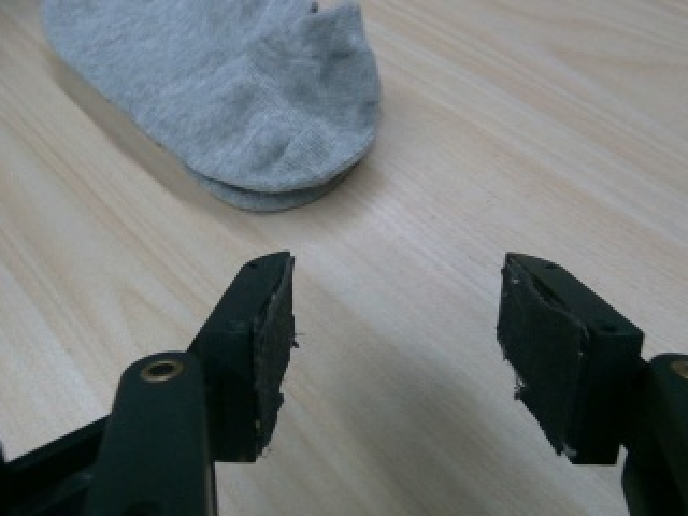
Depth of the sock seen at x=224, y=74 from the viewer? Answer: 16.3 centimetres or so.
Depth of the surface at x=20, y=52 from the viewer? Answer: 20.7 centimetres or so.
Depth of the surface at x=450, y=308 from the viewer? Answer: 13.5 centimetres or so.
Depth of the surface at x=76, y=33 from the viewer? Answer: 19.2 centimetres or so.
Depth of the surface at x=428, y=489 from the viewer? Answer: 11.3 centimetres or so.
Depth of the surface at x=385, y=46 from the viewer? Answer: 19.1 centimetres or so.
